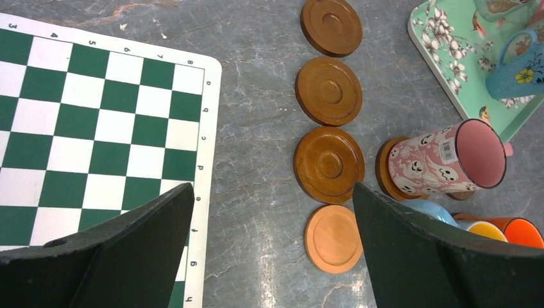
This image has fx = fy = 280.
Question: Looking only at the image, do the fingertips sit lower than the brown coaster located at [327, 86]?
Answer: yes

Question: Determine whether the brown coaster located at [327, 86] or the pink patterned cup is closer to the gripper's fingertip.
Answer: the pink patterned cup

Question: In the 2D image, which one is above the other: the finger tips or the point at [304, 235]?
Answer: the finger tips

